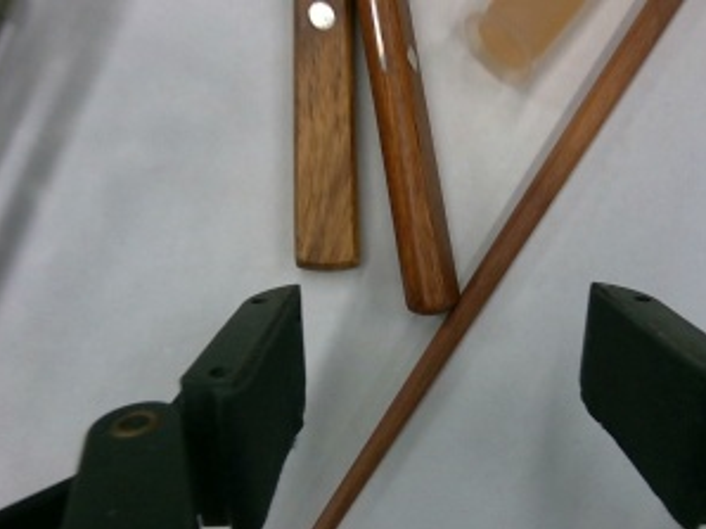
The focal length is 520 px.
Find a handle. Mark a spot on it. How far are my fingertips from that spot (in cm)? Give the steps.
Where the fingertips would meet: pixel (446, 319), depth ≈ 11.4 cm
Handle: pixel (422, 243), depth ≈ 12.3 cm
Forward = object depth - fingertip depth = 12.3 - 11.4 = 0.9 cm
Right of the fingertips ≈ -0.5 cm
Down from the fingertips ≈ -1.7 cm
Straight-line distance = sqrt(forward^2 + right^2 + down^2) = sqrt(0.9^2 + (-0.5)^2 + (-1.7)^2) = 2.0 cm
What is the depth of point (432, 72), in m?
0.137
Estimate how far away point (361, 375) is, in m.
0.137
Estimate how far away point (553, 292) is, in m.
0.139
